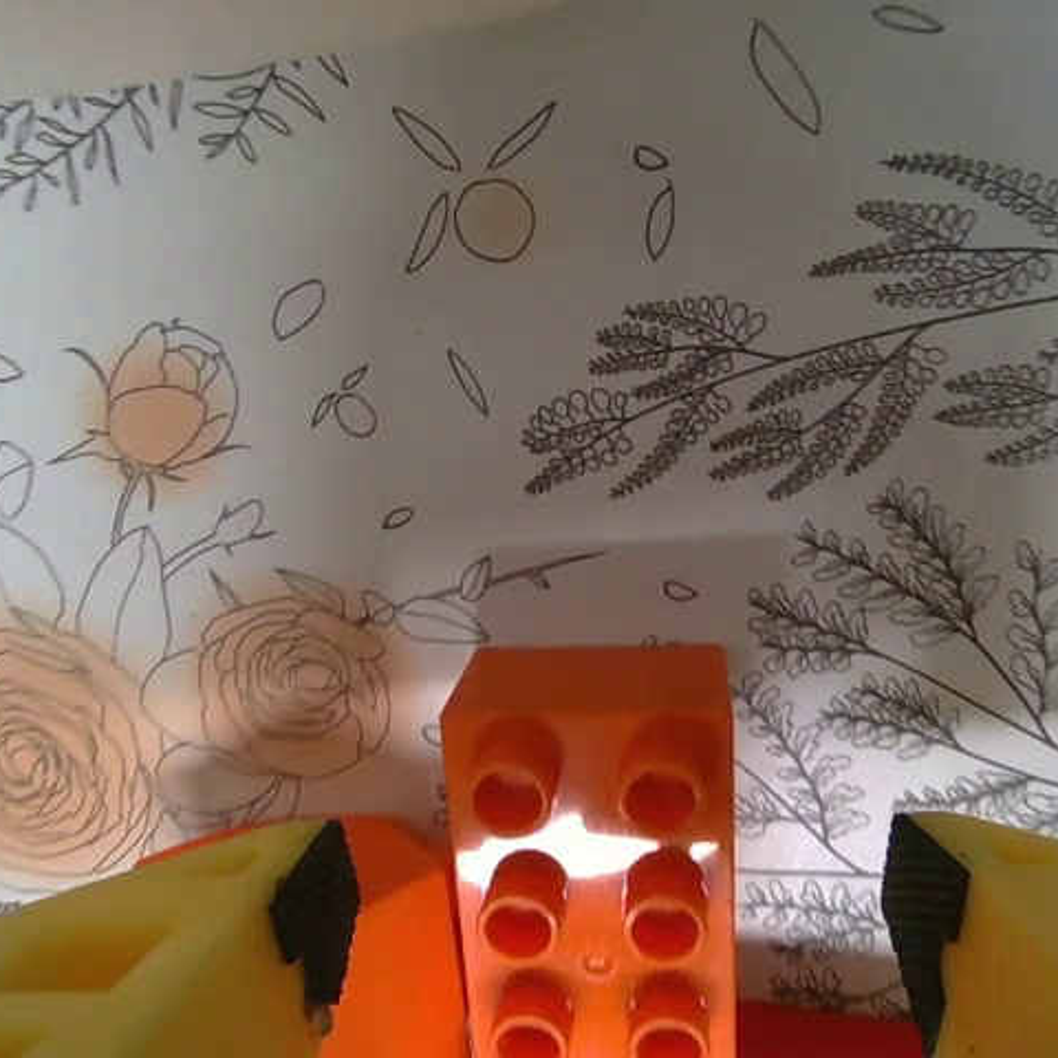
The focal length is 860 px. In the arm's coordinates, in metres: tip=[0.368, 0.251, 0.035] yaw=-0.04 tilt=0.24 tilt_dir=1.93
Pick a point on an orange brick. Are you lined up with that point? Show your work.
Orange brick: at (587, 754)
Where the gripper would land: (622, 849)
Offset right in the image ≈ -0.003 m
Offset up in the image ≈ 0.012 m
Image right, in the arm's axes = (cos(yaw), sin(yaw)) = (cos(-0.04), sin(-0.04)) = (0.999, -0.040)
Image up, in the arm's axes = (-sin(yaw), cos(yaw)) = (0.040, 0.999)
Move = offset right * image right + offset up * image up = -0.003 * (0.999, -0.040) + 0.012 * (0.040, 0.999) = (-0.003, 0.012) m
New position = tip + move = (0.368, 0.251) + (-0.003, 0.012) = (0.365, 0.263) m
Length of the move = sqrt((-0.003)^2 + 0.012^2) = 0.012 m
Lined up (within 0.02 m)? 0.012 < 0.02, so yes
